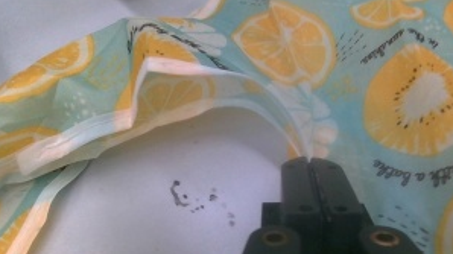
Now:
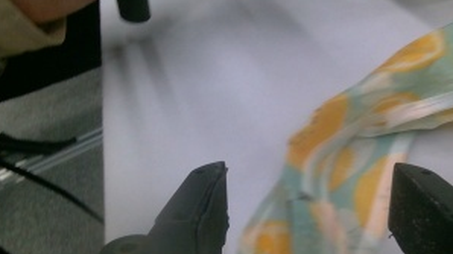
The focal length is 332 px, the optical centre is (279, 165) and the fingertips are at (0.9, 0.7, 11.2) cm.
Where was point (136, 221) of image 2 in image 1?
out of view
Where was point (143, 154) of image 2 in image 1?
out of view
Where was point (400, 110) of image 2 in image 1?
[33, 150]
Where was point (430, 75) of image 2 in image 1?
[59, 101]
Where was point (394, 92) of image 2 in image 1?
[4, 130]
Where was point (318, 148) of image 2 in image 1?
out of view
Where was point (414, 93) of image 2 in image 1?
[46, 126]
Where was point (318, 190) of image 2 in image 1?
out of view
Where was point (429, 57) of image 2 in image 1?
[51, 77]
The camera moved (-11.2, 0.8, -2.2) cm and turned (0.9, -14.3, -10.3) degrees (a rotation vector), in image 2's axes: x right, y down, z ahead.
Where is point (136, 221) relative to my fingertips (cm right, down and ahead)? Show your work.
Match in image 1: out of view, so can't triangulate
Depth by eye ~ 17.7 cm
Right of the camera = (x - centre x) * depth / focal length = (136 - 279) * 17.7 / 332 = -7.6 cm
Down from the camera = (y - centre y) * depth / focal length = (221 - 165) * 17.7 / 332 = 3.0 cm
Offset = (right, down, depth) - fingertips = (-7.6, 3.0, 17.7) - (0.9, 0.7, 11.2) = (-8.5, 2.3, 6.5) cm
Between the fingers? no
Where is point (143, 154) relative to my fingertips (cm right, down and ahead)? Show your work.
Match in image 1: out of view, so can't triangulate
Depth by eye ~ 20.5 cm
Right of the camera = (x - centre x) * depth / focal length = (143 - 279) * 20.5 / 332 = -8.4 cm
Down from the camera = (y - centre y) * depth / focal length = (154 - 165) * 20.5 / 332 = -0.7 cm
Offset = (right, down, depth) - fingertips = (-8.4, -0.7, 20.5) - (0.9, 0.7, 11.2) = (-9.3, -1.4, 9.3) cm
Between the fingers? no
